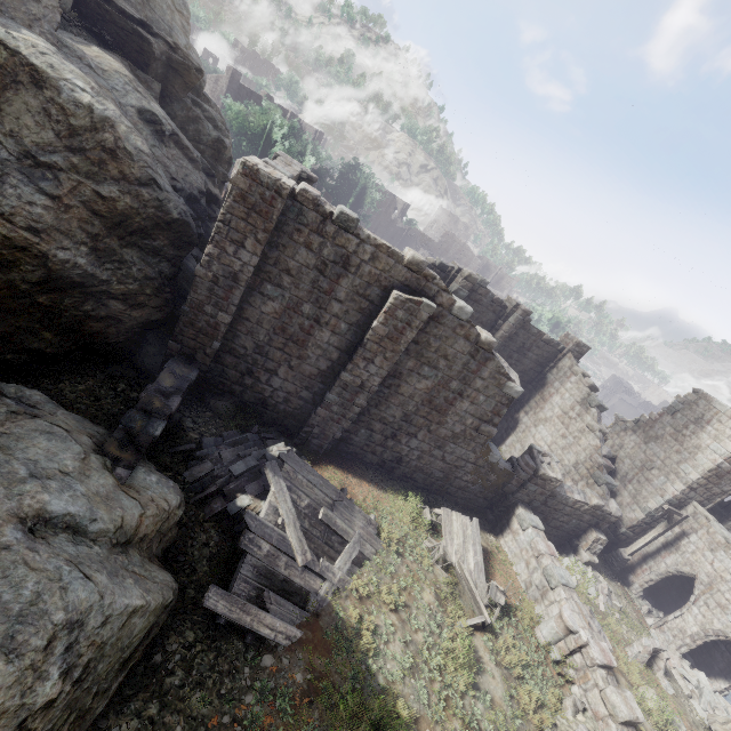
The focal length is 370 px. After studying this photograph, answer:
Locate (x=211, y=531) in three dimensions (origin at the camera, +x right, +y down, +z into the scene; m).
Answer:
(-3.66, 3.96, 8.72)

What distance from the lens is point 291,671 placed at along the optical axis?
7266 mm

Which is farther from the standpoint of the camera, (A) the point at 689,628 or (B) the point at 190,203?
(A) the point at 689,628

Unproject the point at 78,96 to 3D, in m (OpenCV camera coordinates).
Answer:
(-6.20, -5.81, 7.89)

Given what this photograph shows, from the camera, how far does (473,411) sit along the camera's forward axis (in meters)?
13.5

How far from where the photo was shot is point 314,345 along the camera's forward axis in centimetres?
1169

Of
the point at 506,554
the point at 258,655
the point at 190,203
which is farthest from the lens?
the point at 506,554

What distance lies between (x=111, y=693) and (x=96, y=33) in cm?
1972

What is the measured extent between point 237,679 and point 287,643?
118 cm

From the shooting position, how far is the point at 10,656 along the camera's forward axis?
4.34 m

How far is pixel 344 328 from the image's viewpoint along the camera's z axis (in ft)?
37.6

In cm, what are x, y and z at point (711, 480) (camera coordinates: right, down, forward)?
(1724, 573, 1823)

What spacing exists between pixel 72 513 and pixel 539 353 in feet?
77.9

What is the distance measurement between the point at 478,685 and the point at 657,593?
18.9 meters

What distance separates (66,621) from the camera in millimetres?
4762

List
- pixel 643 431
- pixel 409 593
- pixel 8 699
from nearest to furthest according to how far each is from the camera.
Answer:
pixel 8 699, pixel 409 593, pixel 643 431

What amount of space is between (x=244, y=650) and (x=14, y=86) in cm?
1213

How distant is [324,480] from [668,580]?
22.9 m

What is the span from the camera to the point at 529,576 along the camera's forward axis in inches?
534

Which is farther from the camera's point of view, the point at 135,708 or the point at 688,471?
the point at 688,471

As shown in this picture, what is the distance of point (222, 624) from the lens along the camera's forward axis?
6949mm

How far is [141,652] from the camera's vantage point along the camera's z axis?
605 cm
